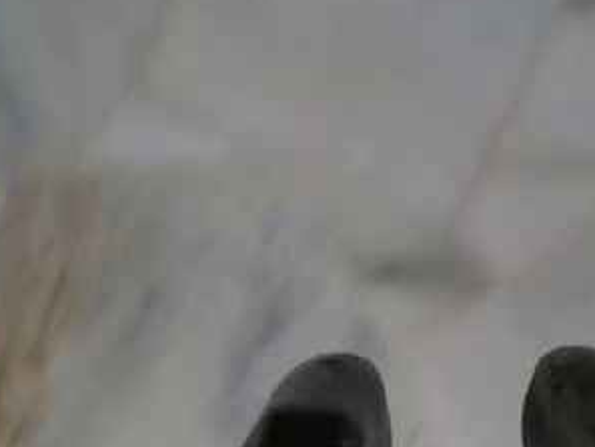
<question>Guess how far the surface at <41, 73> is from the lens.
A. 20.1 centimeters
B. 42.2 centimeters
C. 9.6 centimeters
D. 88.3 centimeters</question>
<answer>D. 88.3 centimeters</answer>
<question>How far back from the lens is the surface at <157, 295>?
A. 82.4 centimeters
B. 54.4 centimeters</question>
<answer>A. 82.4 centimeters</answer>
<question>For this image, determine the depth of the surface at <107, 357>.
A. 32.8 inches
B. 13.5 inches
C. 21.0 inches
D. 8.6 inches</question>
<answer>A. 32.8 inches</answer>
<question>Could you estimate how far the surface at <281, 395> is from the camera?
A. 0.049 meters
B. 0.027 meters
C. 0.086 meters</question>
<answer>C. 0.086 meters</answer>
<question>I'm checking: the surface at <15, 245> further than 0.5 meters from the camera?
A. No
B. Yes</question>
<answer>B. Yes</answer>
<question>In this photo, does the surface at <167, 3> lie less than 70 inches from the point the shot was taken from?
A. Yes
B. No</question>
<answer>A. Yes</answer>
